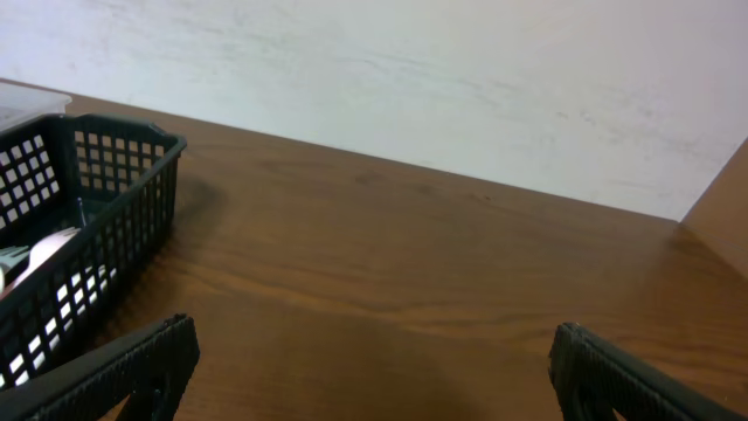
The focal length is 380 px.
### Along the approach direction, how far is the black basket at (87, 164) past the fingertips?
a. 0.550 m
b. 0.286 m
b

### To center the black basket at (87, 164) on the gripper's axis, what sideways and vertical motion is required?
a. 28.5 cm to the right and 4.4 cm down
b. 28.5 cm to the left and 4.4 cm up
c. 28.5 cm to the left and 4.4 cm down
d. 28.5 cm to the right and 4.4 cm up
c

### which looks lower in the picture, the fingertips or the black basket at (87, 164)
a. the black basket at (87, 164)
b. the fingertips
b

